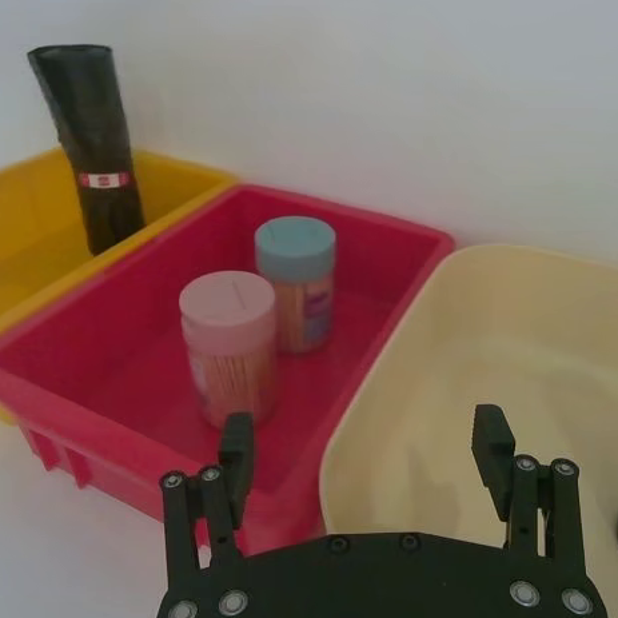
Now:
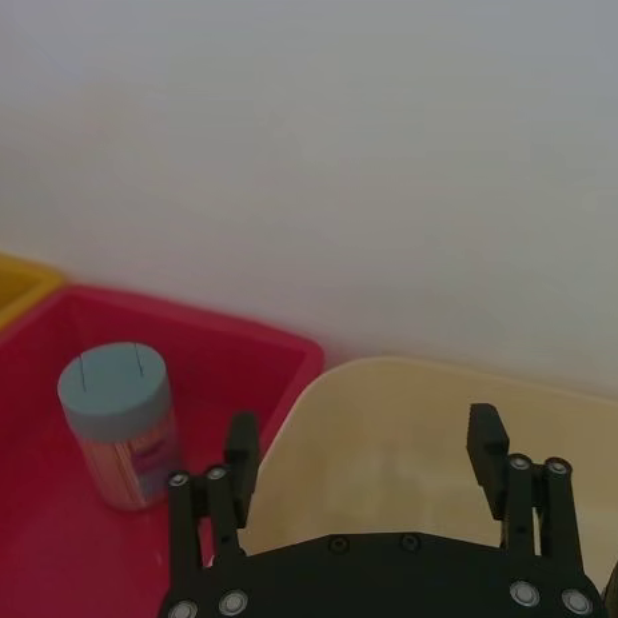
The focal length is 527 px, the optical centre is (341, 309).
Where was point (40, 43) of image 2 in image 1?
out of view
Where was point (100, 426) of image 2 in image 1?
[288, 267]
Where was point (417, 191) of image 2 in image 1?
[551, 96]
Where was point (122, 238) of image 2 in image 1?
[288, 146]
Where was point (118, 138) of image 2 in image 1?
[300, 57]
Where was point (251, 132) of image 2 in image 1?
[415, 49]
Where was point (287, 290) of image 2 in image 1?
[425, 190]
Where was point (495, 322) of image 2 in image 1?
[608, 215]
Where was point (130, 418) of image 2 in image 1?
[309, 264]
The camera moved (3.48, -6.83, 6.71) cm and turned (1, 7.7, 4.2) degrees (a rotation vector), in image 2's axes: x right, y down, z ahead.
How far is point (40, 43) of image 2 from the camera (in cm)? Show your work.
In image 1: out of view, so can't triangulate
Depth by eye ≈ 26.8 cm
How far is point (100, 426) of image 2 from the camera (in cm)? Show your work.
In image 1: (288, 267)
Lens distortion: small
Corrected for the turn = (288, 267) rotated by (-1, -7.7, -4.2) degrees = (213, 282)
Disparity in y = 282 - 426 = -144 px
Pixels from centre = 282 - 309 = -27 px
Depth = (focal length · move down - pixels from centre · move ahead) / disparity = (527 · (-6.83) - (-27) · 6.71) / (-144) = (-3599.41 - (-181.17)) / (-144) = -3418.24 / (-144) = 23.7 cm
